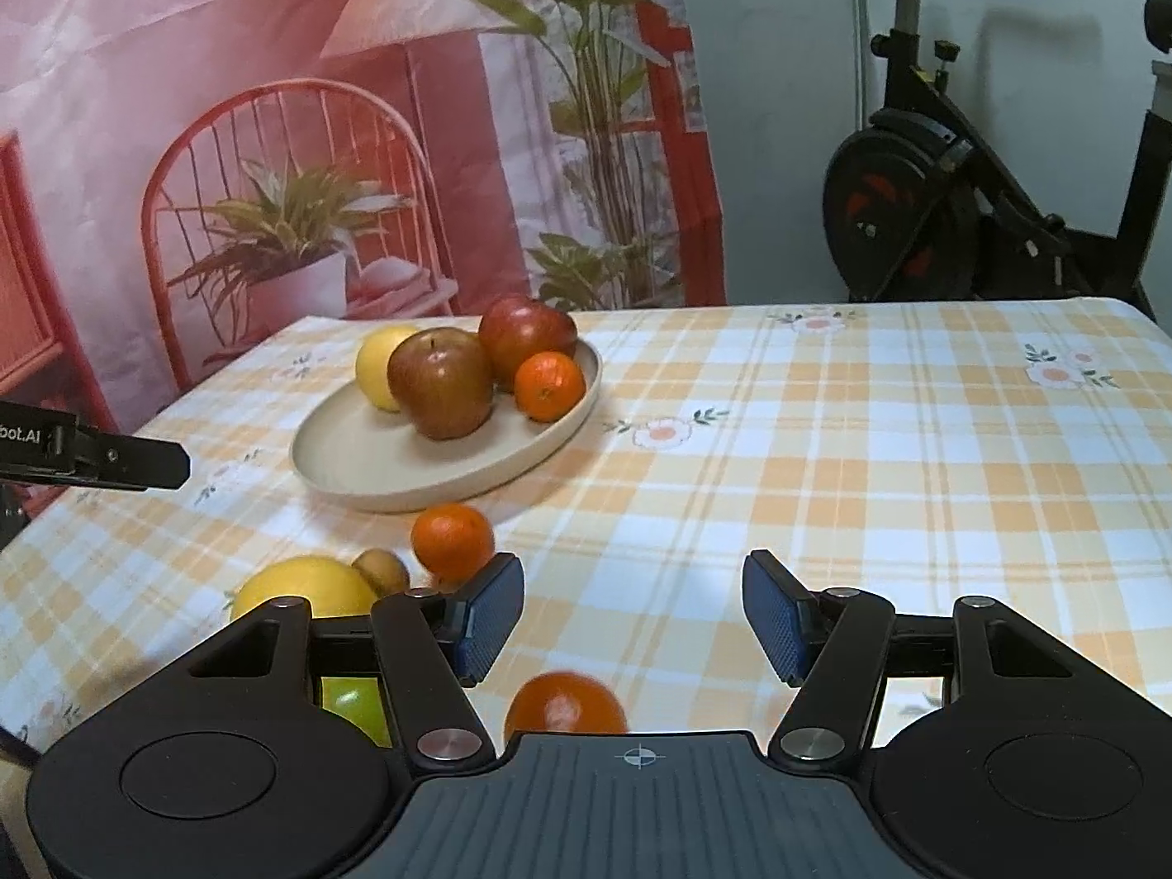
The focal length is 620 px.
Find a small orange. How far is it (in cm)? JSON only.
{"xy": [550, 386], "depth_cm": 33.3}
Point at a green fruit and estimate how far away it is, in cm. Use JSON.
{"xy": [358, 709], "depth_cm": 14.4}
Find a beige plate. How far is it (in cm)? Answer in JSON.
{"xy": [370, 468], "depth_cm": 33.9}
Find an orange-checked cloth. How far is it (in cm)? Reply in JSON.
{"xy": [908, 468], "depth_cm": 26.4}
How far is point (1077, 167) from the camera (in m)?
0.964
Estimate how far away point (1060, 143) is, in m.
0.979
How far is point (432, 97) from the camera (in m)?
0.727
